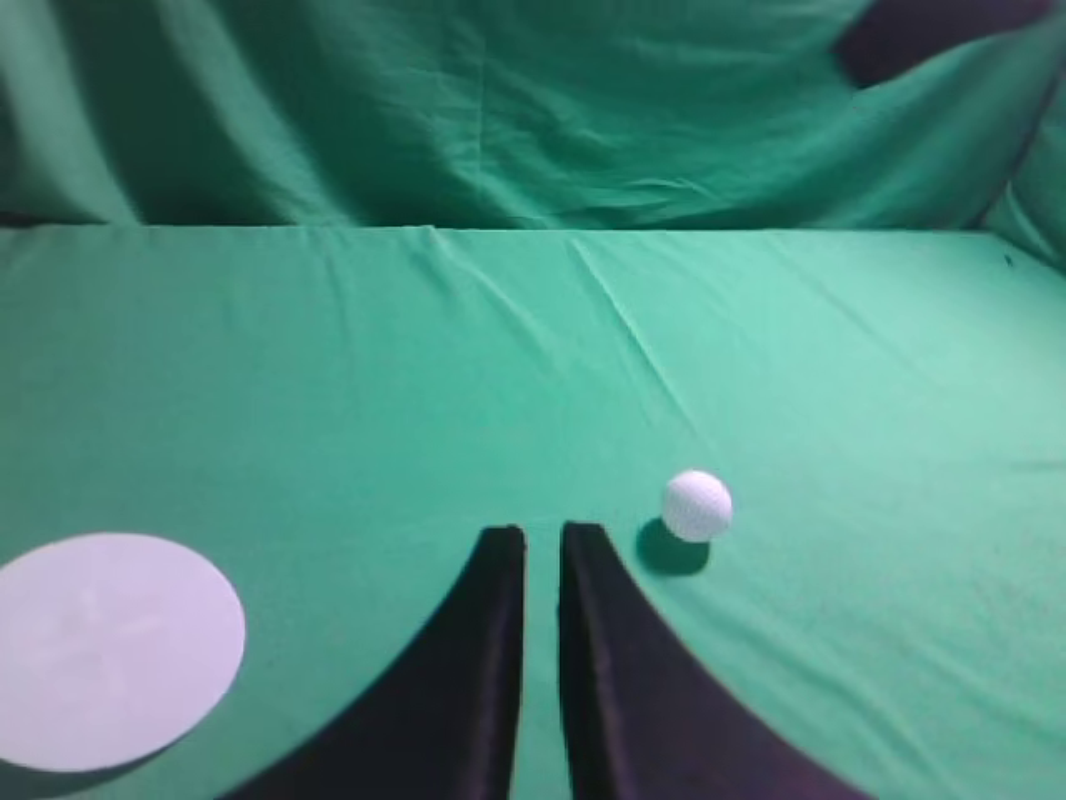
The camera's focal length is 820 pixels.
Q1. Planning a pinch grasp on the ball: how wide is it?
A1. 38 mm

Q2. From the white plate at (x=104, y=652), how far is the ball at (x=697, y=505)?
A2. 295 mm

